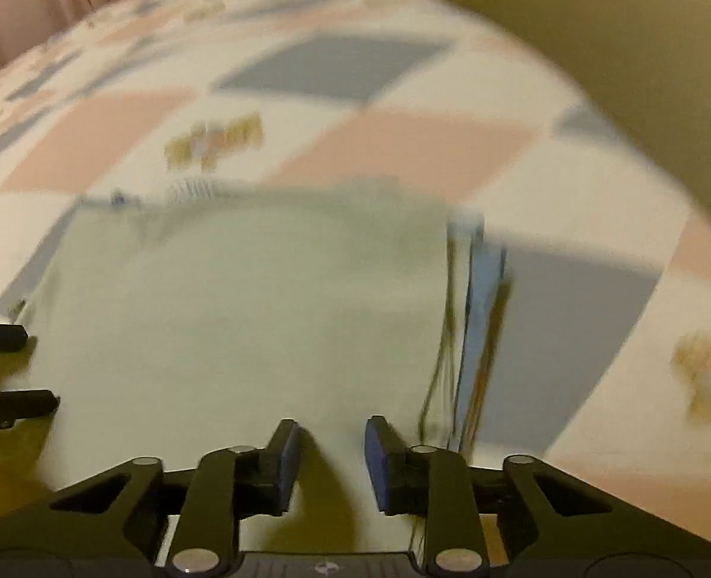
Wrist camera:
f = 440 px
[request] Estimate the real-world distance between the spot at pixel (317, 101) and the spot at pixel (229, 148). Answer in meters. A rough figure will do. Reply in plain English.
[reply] Straight-line distance, the spot at pixel (317, 101) to the spot at pixel (229, 148): 0.08 m.
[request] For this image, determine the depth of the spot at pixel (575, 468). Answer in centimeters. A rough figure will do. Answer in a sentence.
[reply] From the viewpoint of this photo, the spot at pixel (575, 468) is 16 cm away.
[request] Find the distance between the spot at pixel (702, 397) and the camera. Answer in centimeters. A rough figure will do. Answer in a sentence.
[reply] Relative to the camera, the spot at pixel (702, 397) sits at a depth of 17 cm.
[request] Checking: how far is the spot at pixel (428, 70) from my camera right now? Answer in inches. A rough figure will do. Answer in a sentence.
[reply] From the lens, the spot at pixel (428, 70) is about 14 in away.
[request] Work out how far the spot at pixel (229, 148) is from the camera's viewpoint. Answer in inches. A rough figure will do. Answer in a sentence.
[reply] Looking through the camera, the spot at pixel (229, 148) is about 13 in away.
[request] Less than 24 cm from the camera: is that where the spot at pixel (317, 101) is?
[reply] No.
